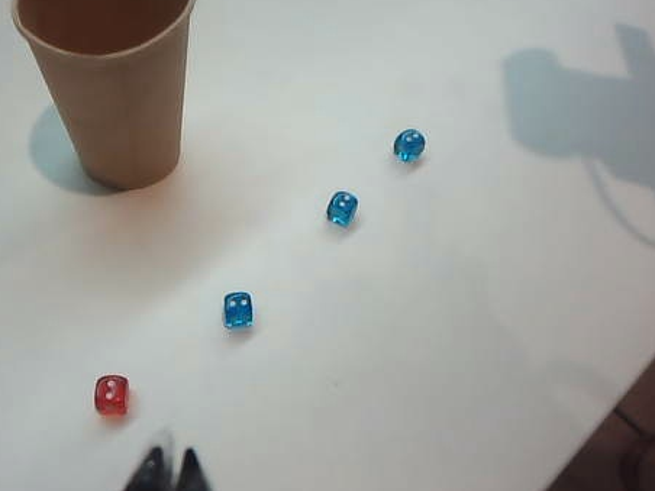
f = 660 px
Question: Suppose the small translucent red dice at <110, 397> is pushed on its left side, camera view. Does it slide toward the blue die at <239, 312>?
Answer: yes

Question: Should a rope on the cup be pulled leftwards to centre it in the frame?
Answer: no

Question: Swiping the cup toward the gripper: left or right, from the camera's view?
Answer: right

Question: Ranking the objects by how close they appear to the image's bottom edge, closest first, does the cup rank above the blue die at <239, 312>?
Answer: no

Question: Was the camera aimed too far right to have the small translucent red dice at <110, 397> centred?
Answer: yes

